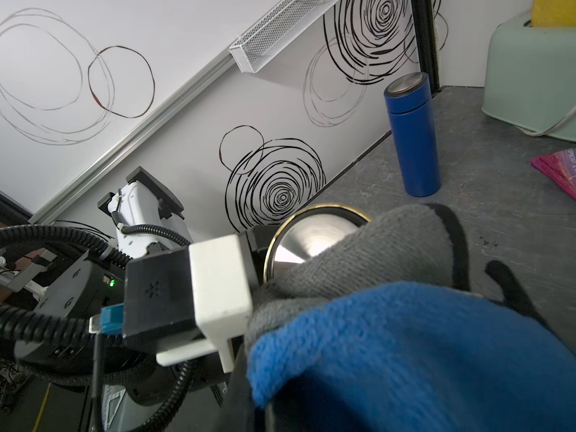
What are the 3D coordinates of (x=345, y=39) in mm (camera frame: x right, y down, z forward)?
(136, -408, 617)

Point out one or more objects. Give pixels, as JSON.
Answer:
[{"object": "cloth", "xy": [406, 336]}, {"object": "lid", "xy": [309, 239]}]

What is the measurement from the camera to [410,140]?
0.456 m

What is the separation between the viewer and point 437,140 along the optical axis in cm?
62.0

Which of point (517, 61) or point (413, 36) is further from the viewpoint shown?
point (413, 36)

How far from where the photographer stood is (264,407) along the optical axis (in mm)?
65

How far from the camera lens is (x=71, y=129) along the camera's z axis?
425 millimetres

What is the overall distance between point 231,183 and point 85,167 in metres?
0.326

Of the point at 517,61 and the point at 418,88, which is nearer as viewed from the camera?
the point at 418,88

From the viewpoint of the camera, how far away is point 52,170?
0.435 m

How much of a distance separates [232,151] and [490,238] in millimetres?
528

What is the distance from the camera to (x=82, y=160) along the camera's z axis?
45.4 centimetres

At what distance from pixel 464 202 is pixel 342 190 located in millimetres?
250

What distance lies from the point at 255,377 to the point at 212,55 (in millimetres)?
574

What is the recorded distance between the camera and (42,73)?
375 mm

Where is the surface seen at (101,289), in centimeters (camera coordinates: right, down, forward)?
(-12.1, 4.4, 14.2)

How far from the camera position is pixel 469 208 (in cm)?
48.2

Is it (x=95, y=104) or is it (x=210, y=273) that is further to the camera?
(x=95, y=104)
